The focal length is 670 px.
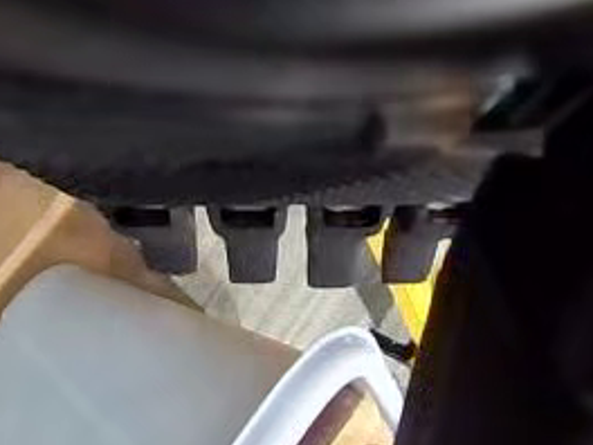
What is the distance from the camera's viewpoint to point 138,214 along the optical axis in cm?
11.9

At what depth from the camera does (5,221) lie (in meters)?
0.61

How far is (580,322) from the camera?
0.05 metres

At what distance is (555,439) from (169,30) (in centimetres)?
4.0

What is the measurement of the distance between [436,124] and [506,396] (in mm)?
22

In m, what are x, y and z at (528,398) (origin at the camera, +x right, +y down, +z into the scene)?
(0.017, 0.013, 0.047)

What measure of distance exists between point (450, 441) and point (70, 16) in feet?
0.14

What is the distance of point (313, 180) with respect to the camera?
0.07 m

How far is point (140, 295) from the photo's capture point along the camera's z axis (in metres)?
0.55

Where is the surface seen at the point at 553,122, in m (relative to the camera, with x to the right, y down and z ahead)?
(0.020, -0.007, 0.056)

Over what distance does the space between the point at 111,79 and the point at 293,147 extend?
0.052ft

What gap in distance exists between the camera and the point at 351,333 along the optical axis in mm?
434

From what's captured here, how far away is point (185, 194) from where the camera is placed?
0.08 m

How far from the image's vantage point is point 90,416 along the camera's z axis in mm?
461

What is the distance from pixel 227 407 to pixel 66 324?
0.20 metres

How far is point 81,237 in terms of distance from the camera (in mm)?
627

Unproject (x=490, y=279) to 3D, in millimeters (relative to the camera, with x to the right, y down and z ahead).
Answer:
(15, 5, 52)
